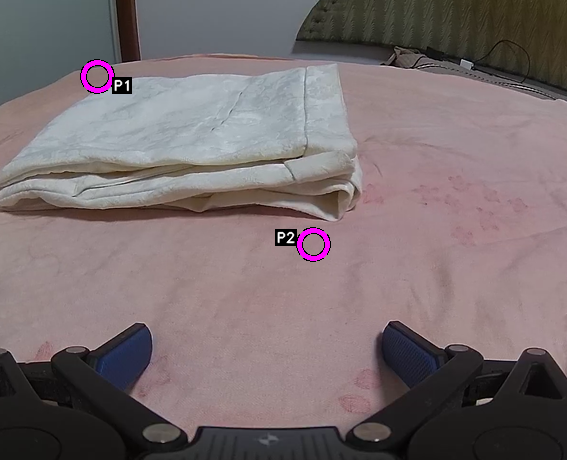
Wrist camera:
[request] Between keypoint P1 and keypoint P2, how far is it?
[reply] about 69.9cm
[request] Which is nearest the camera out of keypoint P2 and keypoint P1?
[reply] keypoint P2
